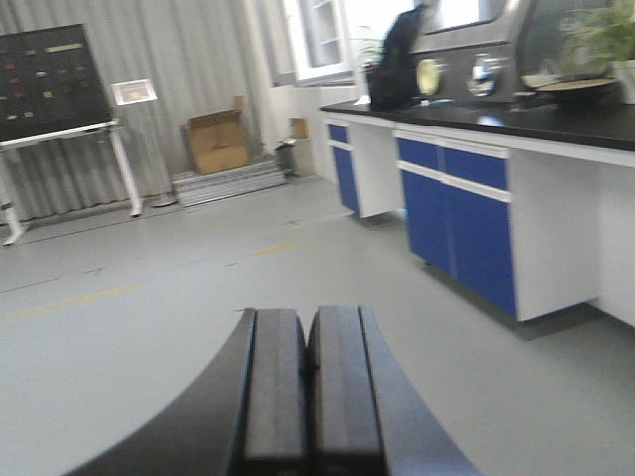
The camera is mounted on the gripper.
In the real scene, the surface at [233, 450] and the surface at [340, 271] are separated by 2.45 m, point to point.
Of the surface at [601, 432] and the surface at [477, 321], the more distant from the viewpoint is the surface at [477, 321].
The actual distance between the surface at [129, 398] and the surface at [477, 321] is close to 1.30 m.
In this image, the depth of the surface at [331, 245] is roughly 2.87 m.
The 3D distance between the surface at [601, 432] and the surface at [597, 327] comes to 0.52 m.
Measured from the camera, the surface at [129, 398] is 1.75 m away.
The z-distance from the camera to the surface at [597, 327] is 1.72 m.
